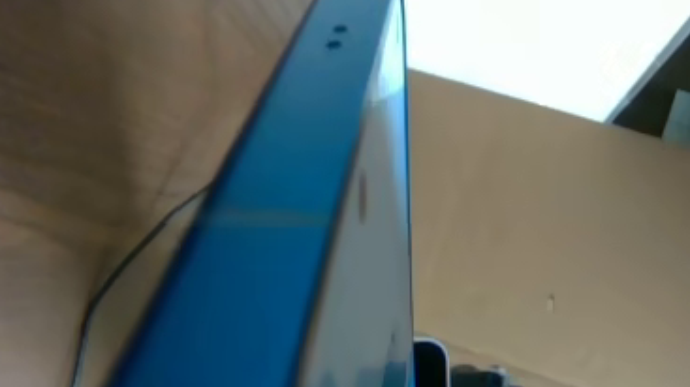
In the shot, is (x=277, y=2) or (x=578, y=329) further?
(x=578, y=329)

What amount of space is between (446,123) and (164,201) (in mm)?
615

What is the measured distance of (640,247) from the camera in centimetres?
88.9

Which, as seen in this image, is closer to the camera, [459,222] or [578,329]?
[578,329]

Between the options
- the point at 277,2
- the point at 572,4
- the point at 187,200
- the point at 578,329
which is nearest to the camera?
the point at 187,200

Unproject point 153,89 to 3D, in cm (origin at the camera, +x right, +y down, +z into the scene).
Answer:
(-12.6, -6.9, 42.7)

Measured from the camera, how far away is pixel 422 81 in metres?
1.03

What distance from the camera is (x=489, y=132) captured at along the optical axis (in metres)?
0.98

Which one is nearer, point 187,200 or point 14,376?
point 14,376

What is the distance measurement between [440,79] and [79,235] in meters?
0.73

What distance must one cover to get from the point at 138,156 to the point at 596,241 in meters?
0.72

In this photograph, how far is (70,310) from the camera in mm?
419

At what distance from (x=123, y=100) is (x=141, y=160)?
0.05 metres

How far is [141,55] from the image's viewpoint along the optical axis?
1.320ft

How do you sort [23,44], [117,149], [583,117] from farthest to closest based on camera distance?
[583,117] → [117,149] → [23,44]

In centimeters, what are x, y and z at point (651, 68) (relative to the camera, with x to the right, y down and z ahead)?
(37.5, -15.4, 70.8)

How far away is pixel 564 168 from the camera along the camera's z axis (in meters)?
0.94

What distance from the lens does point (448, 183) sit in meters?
0.98

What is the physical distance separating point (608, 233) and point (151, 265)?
691 millimetres

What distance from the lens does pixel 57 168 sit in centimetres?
36.6

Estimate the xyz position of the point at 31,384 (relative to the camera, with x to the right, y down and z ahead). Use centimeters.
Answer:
(-19.3, 11.9, 40.4)

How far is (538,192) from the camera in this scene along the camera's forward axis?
94.5 centimetres

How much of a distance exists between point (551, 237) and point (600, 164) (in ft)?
0.47
